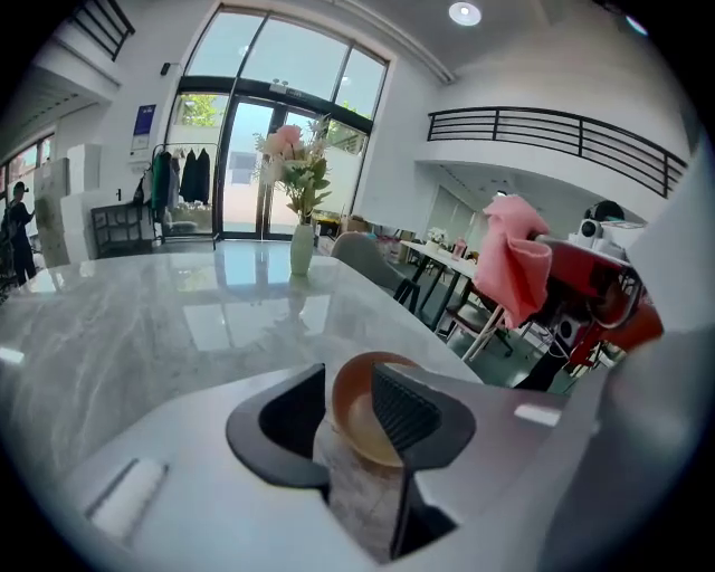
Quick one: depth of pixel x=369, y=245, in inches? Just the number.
37.7

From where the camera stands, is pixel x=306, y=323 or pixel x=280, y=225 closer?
pixel x=306, y=323

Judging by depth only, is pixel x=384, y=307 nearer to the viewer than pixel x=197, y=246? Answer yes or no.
yes

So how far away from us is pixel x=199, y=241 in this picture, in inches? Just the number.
88.4

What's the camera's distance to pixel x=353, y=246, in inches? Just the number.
35.5

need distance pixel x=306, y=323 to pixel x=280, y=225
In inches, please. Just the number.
124.7

